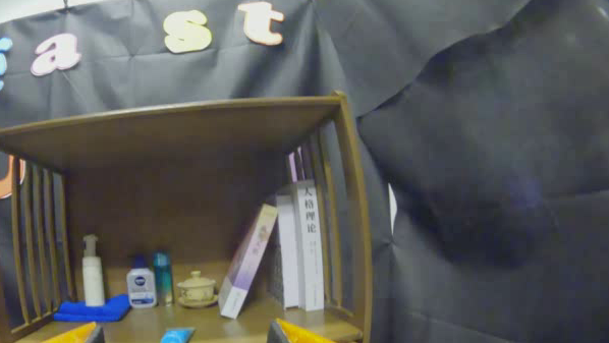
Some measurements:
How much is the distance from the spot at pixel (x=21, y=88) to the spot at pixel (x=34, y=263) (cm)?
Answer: 101.9 centimetres
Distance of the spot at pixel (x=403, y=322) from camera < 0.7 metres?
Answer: No
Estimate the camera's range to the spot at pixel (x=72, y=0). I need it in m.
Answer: 1.195 metres
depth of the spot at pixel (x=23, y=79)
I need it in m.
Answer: 0.926 metres
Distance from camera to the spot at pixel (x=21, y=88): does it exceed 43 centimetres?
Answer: Yes
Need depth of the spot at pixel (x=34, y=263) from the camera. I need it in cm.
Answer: 40.0 centimetres
